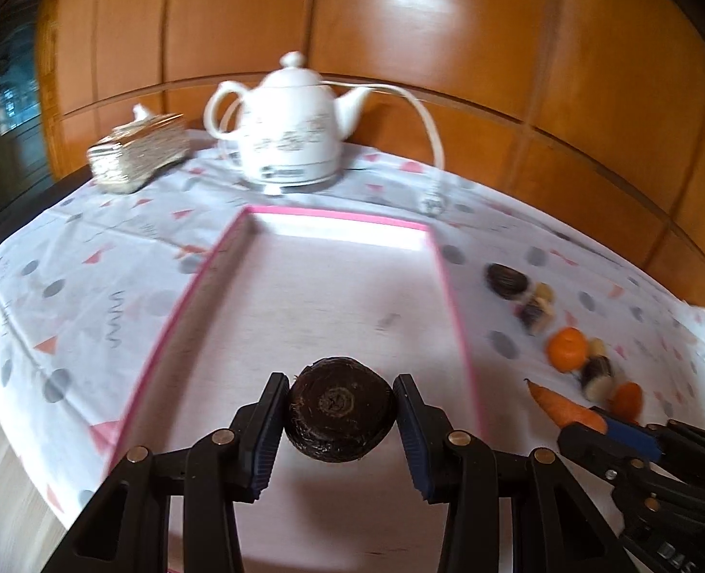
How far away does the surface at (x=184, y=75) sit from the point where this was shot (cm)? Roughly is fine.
45 cm from the camera.
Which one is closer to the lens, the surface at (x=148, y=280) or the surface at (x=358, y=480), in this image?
The surface at (x=358, y=480) is the nearer one.
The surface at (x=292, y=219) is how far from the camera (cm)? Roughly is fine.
The depth is 29 cm.
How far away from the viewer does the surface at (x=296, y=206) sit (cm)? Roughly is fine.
Depth: 34 cm.
